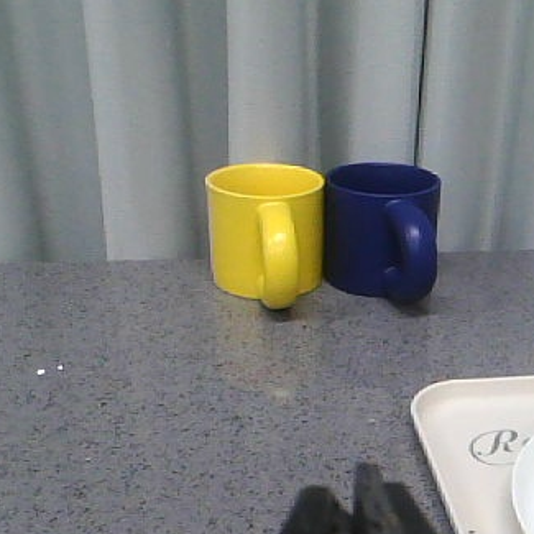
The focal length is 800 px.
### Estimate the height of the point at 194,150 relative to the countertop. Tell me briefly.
Relative to the countertop, the height of the point at 194,150 is 8.5 cm.

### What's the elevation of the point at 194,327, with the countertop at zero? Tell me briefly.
The point at 194,327 is 0.0 cm above the countertop.

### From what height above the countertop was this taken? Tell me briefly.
The lens's height over the countertop is 25.3 cm.

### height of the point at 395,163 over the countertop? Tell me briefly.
The point at 395,163 is 8.1 cm above the countertop.

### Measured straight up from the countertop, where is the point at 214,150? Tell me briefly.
Relative to the countertop, the height of the point at 214,150 is 8.6 cm.

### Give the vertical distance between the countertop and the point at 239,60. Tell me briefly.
Measured up from the countertop, the point at 239,60 is at 15.8 cm.

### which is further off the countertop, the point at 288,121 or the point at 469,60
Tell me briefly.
Of the point at 288,121 and the point at 469,60, the point at 469,60 is higher.

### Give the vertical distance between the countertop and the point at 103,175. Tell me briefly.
The point at 103,175 is 7.2 cm above the countertop.

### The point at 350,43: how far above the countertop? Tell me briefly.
Measured up from the countertop, the point at 350,43 is at 16.9 cm.

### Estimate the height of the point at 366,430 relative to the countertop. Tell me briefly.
Measured up from the countertop, the point at 366,430 is at 0.0 cm.

